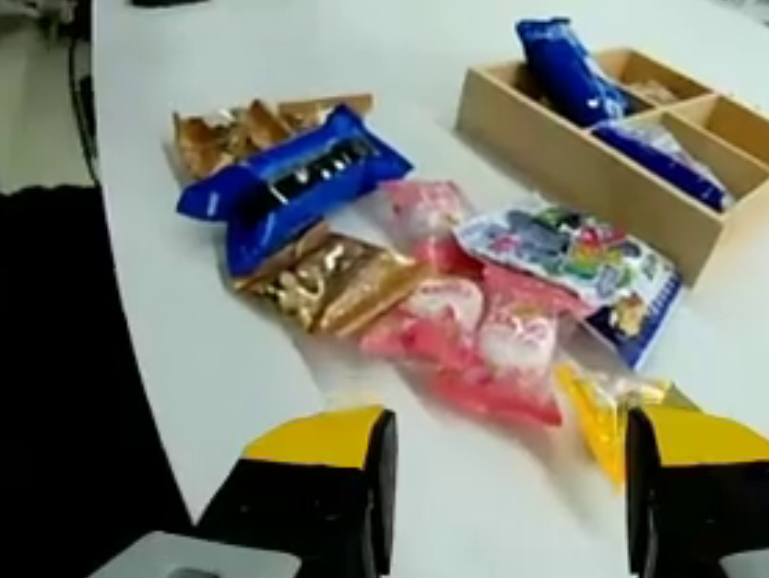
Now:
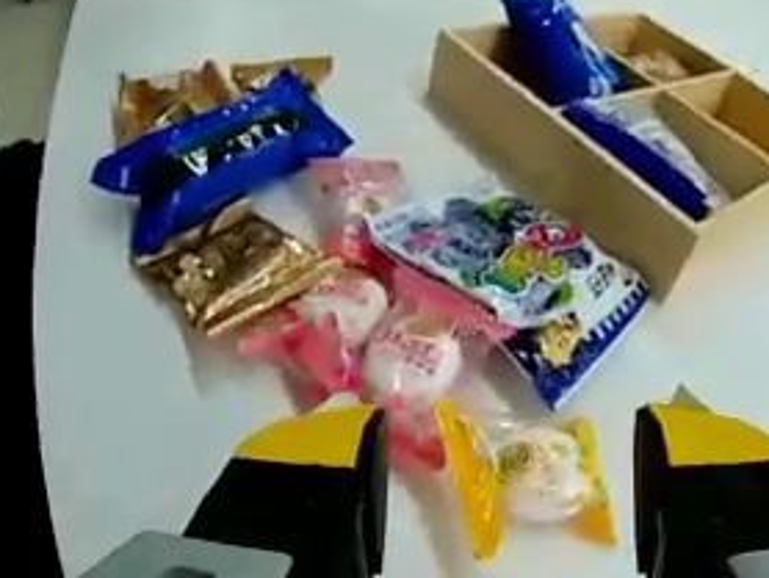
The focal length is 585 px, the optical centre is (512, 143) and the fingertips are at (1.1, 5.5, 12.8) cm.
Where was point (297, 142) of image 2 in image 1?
[368, 168]
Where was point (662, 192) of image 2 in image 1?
[688, 192]
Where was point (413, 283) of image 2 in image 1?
[503, 279]
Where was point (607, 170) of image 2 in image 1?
[638, 178]
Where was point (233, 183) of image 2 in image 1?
[316, 207]
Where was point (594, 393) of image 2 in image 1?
[661, 357]
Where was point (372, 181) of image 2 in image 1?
[441, 198]
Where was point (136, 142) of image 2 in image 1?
[218, 173]
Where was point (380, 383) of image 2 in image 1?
[498, 359]
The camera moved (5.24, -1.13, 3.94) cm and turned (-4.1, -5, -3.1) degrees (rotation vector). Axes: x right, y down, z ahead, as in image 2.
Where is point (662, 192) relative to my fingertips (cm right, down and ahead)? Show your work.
Same point in image 1: (688, 192)
Lens distortion: small
Corrected for the turn = (688, 192) rotated by (4.1, 5, 3.1) degrees = (743, 162)
Disparity in x = 743 − 662 = 81 px
Pixels from centre = 743 − 512 = 231 px
Depth = (focal length × move right − pixels from centre × move ahead) ÷ disparity = (585 × 5.24 − 231 × 3.94) ÷ 81 = (3065.4 − 910.14) ÷ 81 = 2155.26 ÷ 81 = 26.6 cm
Right of the camera ≈ 7.0 cm
Down from the camera ≈ 2.3 cm
Offset = (right, down, depth) − fingertips = (7.0, 2.3, 26.6) − (1.1, 5.5, 12.8) = (5.9, -3.2, 13.8) cm
Between the fingers? no
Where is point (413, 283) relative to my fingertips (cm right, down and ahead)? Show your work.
Same point in image 1: (503, 279)
Lens distortion: small
Corrected for the turn = (503, 279) rotated by (4.1, 5, 3.1) degrees = (548, 236)
Disparity in x = 548 − 413 = 135 px
Pixels from centre = 548 − 512 = 36 px
Depth = (focal length × move right − pixels from centre × move ahead) ÷ disparity = (585 × 5.24 − 36 × 3.94) ÷ 135 = (3065.4 − 141.84) ÷ 135 = 2923.56 ÷ 135 = 21.7 cm
Right of the camera ≈ -3.8 cm
Down from the camera ≈ 5.3 cm
Offset = (right, down, depth) − fingertips = (-3.8, 5.3, 21.7) − (1.1, 5.5, 12.8) = (-4.9, -0.2, 8.9) cm
Between the fingers? no
